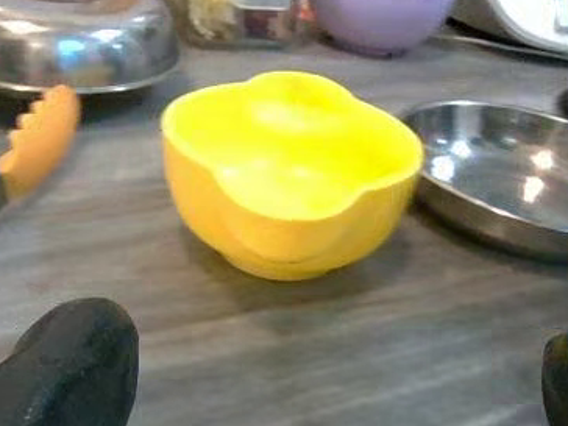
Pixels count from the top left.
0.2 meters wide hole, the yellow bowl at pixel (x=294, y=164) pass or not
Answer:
yep
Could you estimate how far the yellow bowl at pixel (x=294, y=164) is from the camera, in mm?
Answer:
298 millimeters
